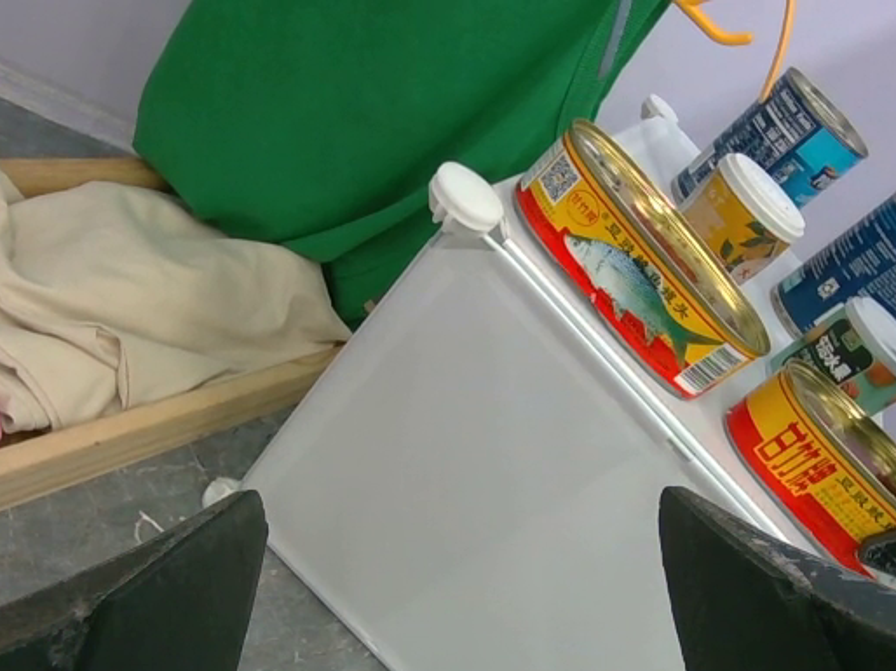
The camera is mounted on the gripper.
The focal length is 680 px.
fingertip plane to the small white-lidded can seen at (x=860, y=347)	8.1in
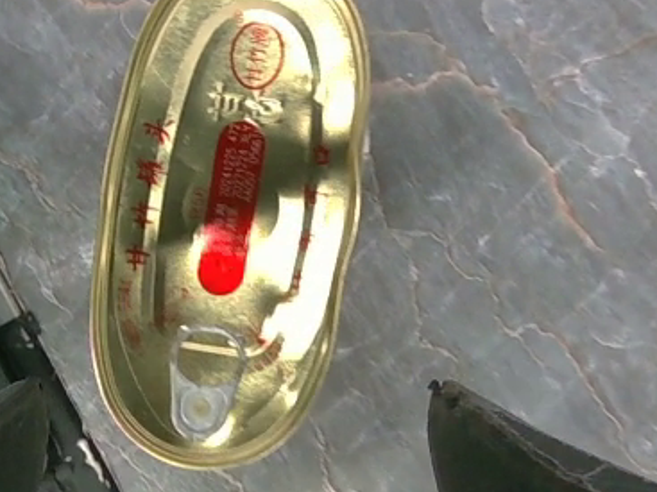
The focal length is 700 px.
fingertip plane to the gold oval tin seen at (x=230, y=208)	2.7in
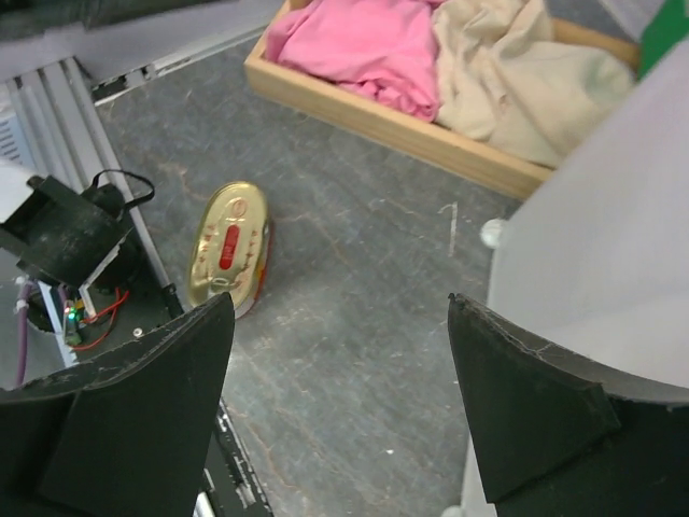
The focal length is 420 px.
fingertip plane to the gold oval tin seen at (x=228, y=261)	7.5in
